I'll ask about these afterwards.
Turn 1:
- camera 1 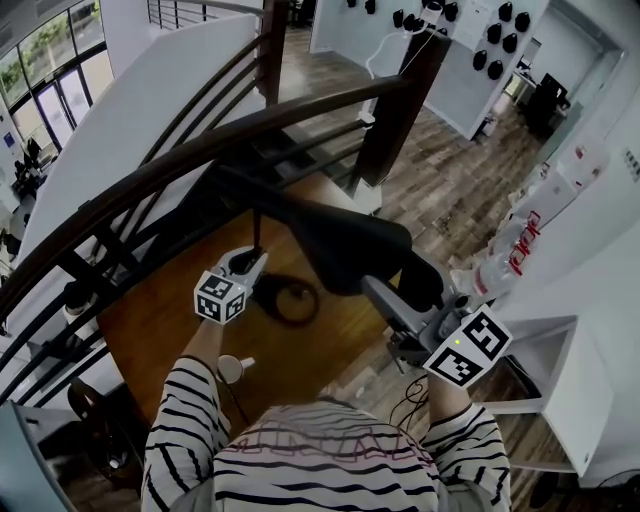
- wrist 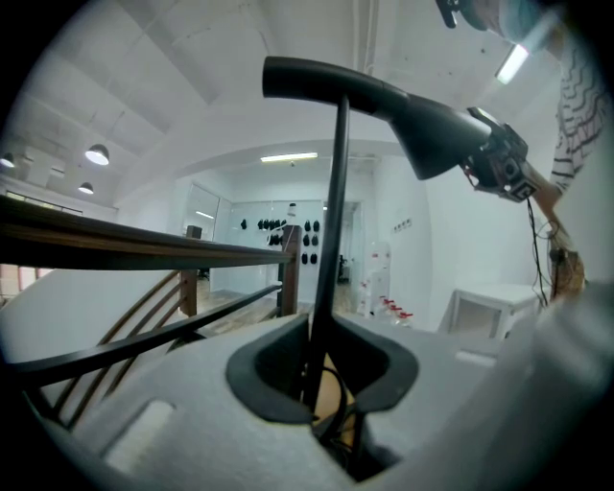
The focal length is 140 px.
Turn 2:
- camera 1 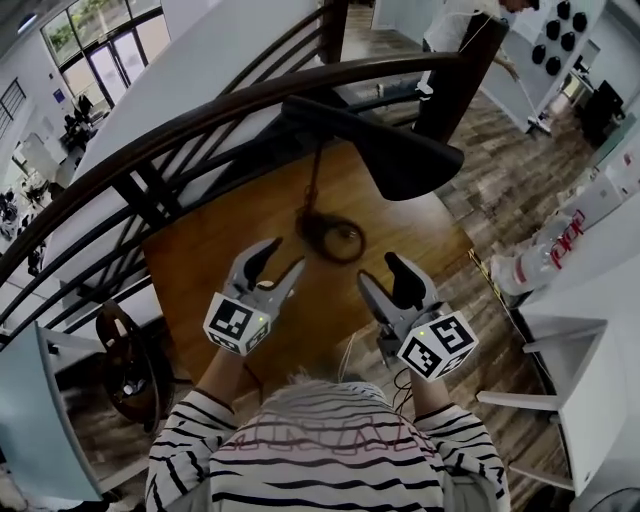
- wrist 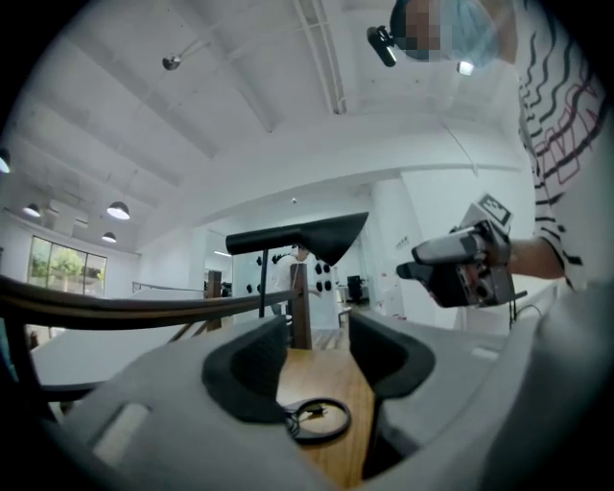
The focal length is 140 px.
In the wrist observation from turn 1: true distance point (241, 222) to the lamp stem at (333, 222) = 404 centimeters
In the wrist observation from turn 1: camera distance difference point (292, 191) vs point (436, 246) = 237 centimeters
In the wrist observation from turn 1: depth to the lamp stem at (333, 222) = 10 centimeters
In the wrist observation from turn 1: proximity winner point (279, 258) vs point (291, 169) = point (279, 258)
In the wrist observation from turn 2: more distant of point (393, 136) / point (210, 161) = point (210, 161)
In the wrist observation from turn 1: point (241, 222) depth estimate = 360 centimeters
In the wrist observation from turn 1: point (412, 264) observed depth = 150 centimeters
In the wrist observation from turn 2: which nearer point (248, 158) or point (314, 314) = point (248, 158)
